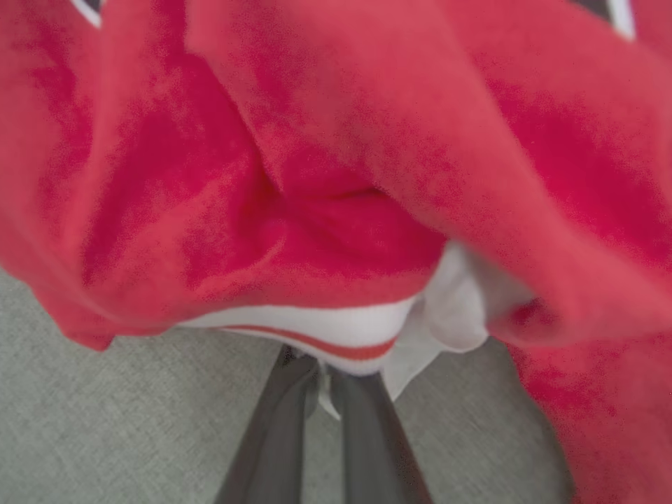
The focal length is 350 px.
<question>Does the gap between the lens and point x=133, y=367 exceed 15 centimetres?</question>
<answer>No.</answer>
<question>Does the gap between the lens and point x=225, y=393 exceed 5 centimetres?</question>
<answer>Yes.</answer>
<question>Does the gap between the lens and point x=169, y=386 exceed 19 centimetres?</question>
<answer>No.</answer>
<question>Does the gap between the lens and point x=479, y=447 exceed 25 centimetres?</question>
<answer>No.</answer>
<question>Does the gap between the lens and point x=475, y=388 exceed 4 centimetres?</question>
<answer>Yes.</answer>
